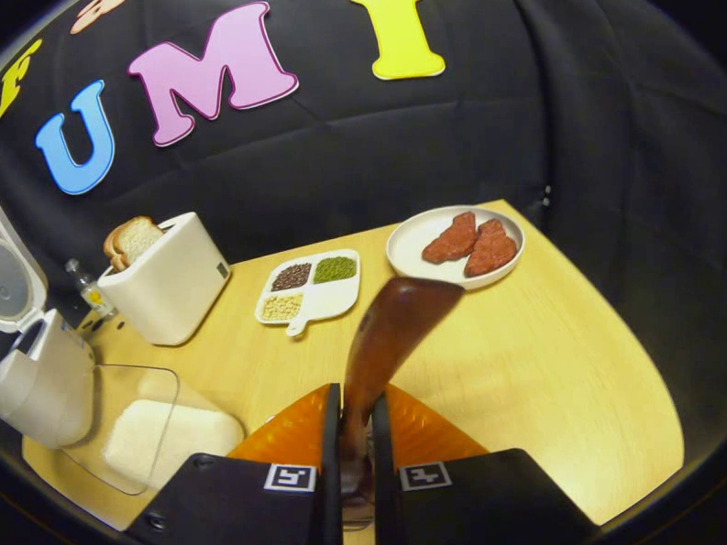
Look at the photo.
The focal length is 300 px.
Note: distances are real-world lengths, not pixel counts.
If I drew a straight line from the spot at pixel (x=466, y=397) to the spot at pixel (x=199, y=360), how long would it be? ~35.0 centimetres.
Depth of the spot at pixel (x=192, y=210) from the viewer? ~59.1 centimetres.
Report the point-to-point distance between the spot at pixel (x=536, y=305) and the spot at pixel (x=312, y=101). ~55.7 centimetres.
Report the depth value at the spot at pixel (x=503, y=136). ~56.3 centimetres.
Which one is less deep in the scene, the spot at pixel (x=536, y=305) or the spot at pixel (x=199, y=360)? The spot at pixel (x=536, y=305).
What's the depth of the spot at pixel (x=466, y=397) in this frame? ~22.4 centimetres.
